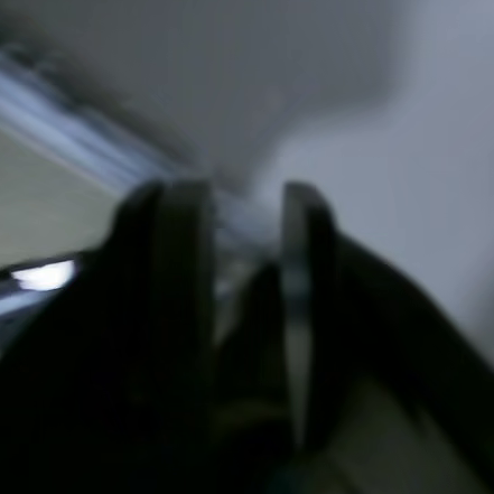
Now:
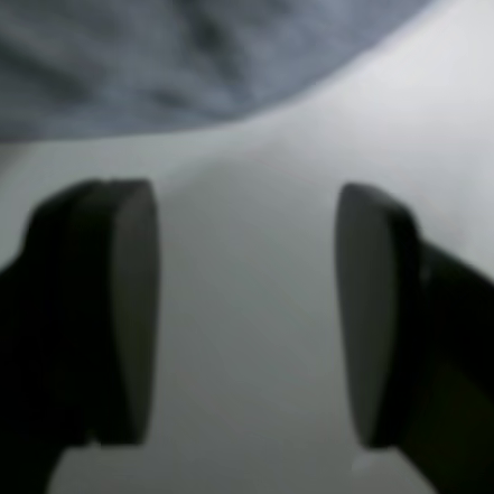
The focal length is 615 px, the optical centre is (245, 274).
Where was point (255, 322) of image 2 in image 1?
out of view
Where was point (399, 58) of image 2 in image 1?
out of view
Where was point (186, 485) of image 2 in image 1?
out of view
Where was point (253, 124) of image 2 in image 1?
out of view
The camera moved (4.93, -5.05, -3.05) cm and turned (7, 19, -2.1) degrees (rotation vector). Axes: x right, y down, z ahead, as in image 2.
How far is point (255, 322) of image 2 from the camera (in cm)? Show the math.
Same point in image 1: out of view, so can't triangulate
Estimated depth ≈ 29.2 cm
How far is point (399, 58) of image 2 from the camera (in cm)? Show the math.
Same point in image 1: out of view, so can't triangulate
Estimated depth ≈ 30.8 cm
